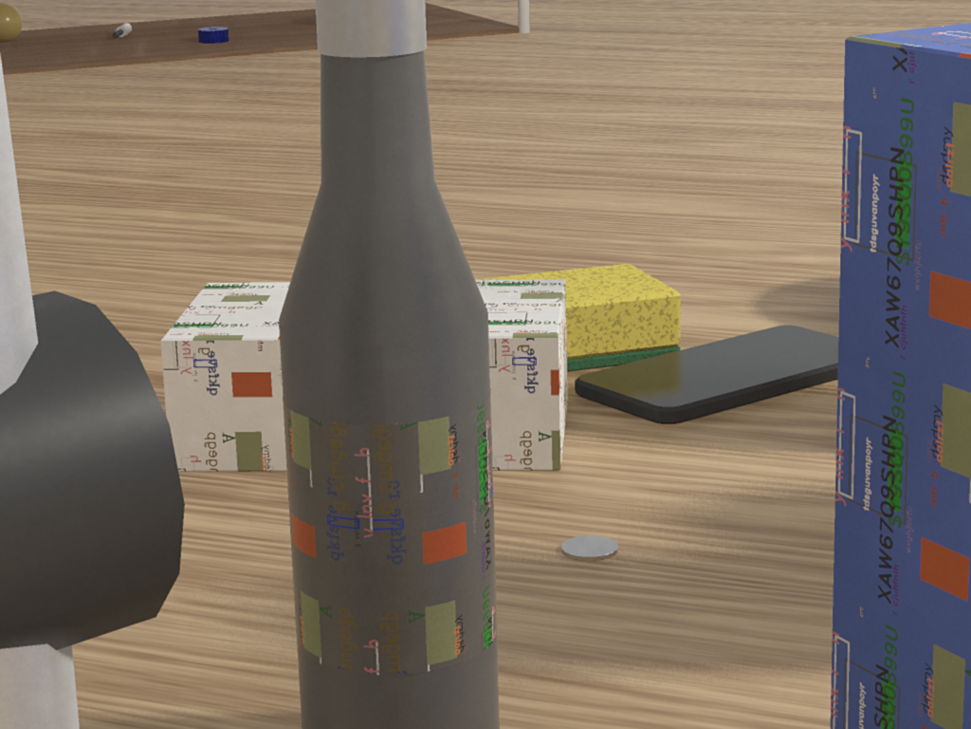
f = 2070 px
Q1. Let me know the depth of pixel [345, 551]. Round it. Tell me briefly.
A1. Looks like 58 cm.

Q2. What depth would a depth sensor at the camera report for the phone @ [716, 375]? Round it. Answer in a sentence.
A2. It's roughly 98 cm from the lens.

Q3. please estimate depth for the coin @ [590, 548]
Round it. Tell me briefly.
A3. Looks like 78 cm.

